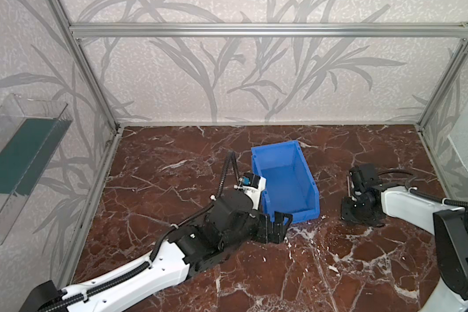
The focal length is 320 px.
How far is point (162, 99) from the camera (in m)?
1.189
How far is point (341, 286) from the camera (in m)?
0.860
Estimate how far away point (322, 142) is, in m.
1.187
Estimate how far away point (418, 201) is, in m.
0.601
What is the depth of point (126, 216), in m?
0.999
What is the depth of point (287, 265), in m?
0.897
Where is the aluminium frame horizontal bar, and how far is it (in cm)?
(443, 30), 95.6 cm
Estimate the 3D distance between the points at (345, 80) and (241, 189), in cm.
66.1
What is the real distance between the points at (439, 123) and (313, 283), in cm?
76.7
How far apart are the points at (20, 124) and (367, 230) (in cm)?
96.6
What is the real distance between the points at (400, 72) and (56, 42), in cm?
108.4
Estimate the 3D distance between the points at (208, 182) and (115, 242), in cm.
32.8
